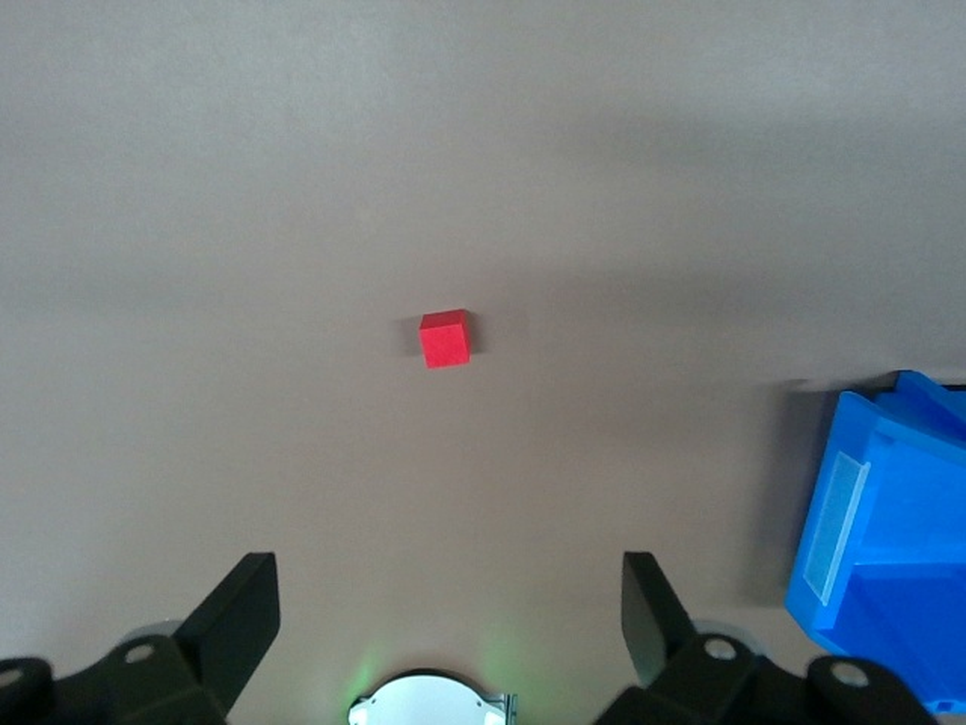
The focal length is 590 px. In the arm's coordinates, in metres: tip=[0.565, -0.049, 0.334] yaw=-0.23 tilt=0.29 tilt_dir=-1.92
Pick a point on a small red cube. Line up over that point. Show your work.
Small red cube: at (444, 331)
Spot straight below the gripper: (488, 295)
Gap right in the picture ≈ -0.034 m
Gap up in the picture ≈ -0.021 m
Picture right, in the arm's axes = (cos(yaw), sin(yaw)) = (cos(-0.23), sin(-0.23)) = (0.974, -0.228)
Picture up, in the arm's axes = (-sin(yaw), cos(yaw)) = (0.228, 0.974)
Move = gap right * picture right + gap up * picture up = -0.034 * (0.974, -0.228) + (-0.021) * (0.228, 0.974) = (-0.038, -0.013) m
Goal = tip + move = (0.565, -0.049) + (-0.038, -0.013) = (0.527, -0.062) m
Distance to move = sqrt((-0.038)^2 + (-0.013)^2) = 0.040 m
Already lined up (within 0.02 m)? 0.040 >= 0.02, so no
